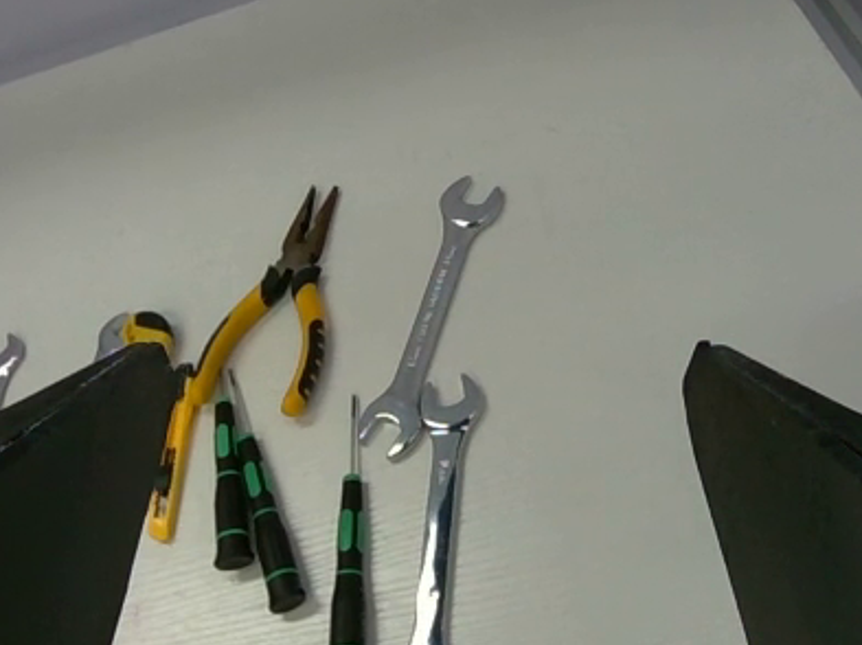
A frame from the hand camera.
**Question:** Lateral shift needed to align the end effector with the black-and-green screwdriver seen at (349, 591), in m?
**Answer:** left: 0.034

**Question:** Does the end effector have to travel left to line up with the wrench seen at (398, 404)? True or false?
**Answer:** True

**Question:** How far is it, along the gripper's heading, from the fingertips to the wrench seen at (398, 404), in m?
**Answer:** 0.152

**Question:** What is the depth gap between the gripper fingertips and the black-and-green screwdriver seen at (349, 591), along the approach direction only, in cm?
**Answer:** 5.6

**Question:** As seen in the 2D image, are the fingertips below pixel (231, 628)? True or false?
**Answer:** False

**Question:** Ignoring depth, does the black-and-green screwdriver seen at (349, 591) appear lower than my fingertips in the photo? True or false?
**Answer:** True

